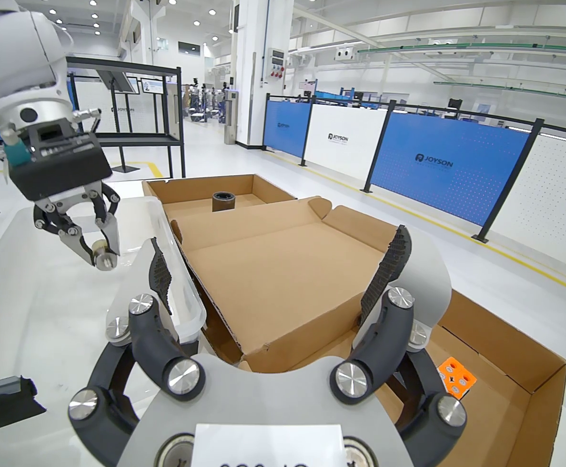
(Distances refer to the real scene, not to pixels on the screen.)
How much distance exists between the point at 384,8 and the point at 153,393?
6061 mm

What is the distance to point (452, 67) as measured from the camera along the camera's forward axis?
3641mm

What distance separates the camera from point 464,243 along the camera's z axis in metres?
2.236

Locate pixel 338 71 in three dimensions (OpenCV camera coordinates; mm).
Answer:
(1225, -3616, 4908)

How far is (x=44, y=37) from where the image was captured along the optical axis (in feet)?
0.647

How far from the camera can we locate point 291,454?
48 millimetres

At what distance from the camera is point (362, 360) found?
65mm

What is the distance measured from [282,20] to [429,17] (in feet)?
8.725

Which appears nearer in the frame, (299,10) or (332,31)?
(299,10)

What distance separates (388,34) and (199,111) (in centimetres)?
449.6

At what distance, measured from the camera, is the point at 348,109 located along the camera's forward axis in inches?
122.46

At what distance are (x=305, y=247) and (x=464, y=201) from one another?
2783 mm

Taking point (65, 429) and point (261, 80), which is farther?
point (261, 80)

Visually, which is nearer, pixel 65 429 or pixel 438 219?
pixel 65 429

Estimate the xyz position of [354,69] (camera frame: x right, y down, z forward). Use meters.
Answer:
(1.531, -3.553, 4.736)

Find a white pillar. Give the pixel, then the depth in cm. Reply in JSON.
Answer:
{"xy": [259, 49], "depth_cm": 395.8}

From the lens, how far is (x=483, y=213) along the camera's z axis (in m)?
2.302

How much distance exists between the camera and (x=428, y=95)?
3847 mm

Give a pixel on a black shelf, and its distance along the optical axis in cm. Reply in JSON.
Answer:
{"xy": [128, 139], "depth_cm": 131.9}
